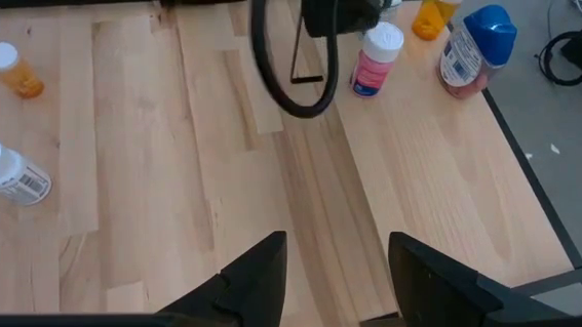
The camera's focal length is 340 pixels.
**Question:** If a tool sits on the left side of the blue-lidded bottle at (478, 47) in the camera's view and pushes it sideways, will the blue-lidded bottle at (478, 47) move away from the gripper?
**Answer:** yes

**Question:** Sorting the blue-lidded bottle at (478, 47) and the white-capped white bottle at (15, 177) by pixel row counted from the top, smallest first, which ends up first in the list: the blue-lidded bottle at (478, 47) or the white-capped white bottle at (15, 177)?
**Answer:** the blue-lidded bottle

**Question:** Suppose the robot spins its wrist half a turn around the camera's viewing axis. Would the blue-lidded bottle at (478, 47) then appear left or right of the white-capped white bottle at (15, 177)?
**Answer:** left

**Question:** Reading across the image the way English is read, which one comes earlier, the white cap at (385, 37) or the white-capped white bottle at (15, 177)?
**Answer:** the white-capped white bottle

